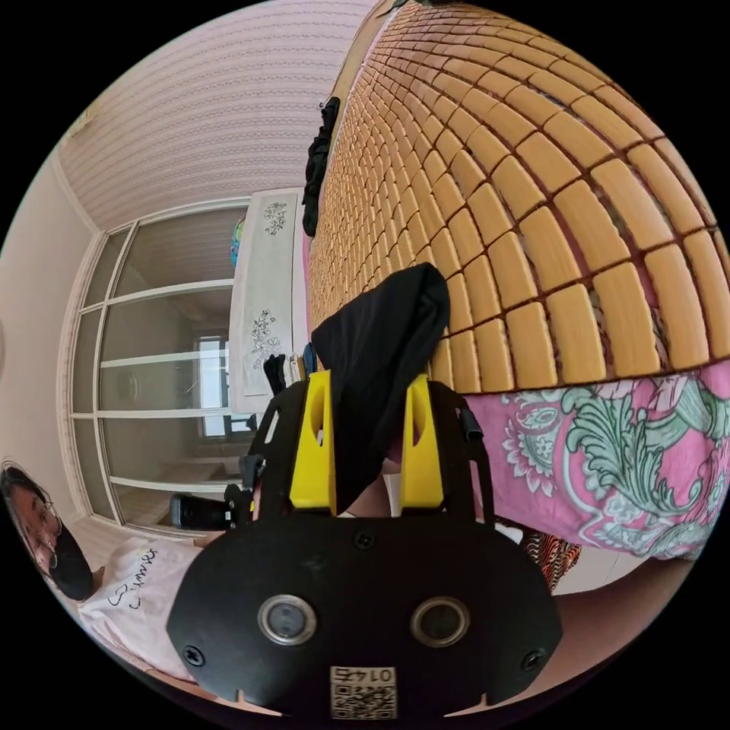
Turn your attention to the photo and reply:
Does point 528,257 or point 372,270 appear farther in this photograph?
point 372,270

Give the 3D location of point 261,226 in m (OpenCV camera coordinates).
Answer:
(-0.792, -1.089, 1.248)

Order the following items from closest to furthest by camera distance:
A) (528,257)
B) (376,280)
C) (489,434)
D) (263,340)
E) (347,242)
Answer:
1. (528,257)
2. (489,434)
3. (376,280)
4. (347,242)
5. (263,340)

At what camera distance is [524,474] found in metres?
0.09

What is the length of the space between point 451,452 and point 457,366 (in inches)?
2.72

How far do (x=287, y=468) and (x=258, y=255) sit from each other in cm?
162.5

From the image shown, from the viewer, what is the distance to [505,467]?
0.10 meters

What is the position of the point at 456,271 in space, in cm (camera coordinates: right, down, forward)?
(5.6, -6.4, 12.0)

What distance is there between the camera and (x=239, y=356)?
1183mm

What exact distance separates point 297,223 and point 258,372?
43.69 inches

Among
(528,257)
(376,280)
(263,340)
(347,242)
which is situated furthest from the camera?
(263,340)

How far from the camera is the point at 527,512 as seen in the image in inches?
3.32

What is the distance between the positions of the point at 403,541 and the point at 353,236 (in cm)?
40.4

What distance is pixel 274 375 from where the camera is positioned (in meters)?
0.88

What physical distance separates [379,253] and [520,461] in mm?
246

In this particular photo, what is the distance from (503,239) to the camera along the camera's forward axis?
81 millimetres

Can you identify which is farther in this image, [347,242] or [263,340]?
[263,340]

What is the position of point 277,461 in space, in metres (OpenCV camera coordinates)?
(-0.032, 0.032, 0.069)

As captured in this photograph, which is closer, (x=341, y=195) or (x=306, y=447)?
(x=306, y=447)

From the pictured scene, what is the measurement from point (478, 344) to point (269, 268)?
1.51 meters

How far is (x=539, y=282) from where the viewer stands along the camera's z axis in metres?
0.07

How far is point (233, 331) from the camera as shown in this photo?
1.19m

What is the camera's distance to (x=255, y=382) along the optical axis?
1195 millimetres
